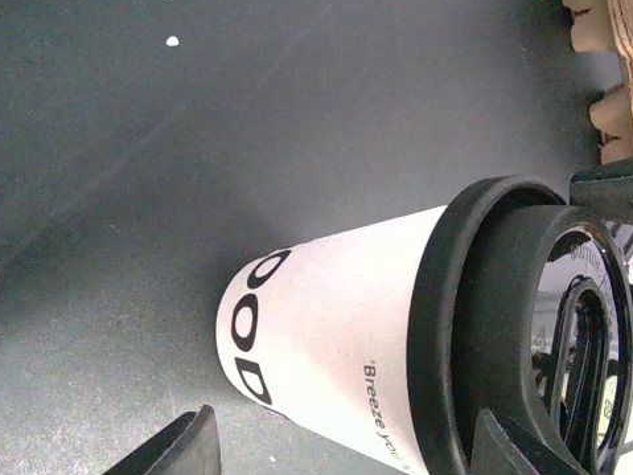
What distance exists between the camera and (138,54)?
18.1 centimetres

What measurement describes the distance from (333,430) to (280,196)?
10.4 centimetres

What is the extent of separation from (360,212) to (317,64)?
0.070 meters

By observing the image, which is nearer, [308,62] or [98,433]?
[98,433]

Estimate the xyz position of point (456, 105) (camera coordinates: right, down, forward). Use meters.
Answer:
(0.083, -0.078, 0.308)

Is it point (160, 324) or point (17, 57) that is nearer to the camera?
point (17, 57)

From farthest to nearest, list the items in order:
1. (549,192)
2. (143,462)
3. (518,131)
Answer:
(518,131)
(549,192)
(143,462)

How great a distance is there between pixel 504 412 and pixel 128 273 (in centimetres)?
12.6

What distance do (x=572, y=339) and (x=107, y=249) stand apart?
0.140 m

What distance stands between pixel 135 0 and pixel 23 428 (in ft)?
0.462

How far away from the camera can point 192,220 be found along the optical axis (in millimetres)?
190

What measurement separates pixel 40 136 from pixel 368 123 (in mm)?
146

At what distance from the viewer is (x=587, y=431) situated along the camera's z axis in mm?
122

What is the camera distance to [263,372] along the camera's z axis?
0.165 metres

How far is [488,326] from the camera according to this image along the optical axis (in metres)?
0.104

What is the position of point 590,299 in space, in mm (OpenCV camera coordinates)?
(69, 16, 127)

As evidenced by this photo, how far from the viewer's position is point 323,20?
0.787ft

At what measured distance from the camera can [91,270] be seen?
16.6 centimetres

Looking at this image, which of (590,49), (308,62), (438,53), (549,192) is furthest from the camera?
(590,49)

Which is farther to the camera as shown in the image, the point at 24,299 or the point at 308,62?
the point at 308,62

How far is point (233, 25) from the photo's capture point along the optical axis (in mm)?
208

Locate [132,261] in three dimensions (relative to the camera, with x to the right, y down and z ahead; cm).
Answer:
(-6.1, 0.8, 17.5)

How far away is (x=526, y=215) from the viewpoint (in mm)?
119
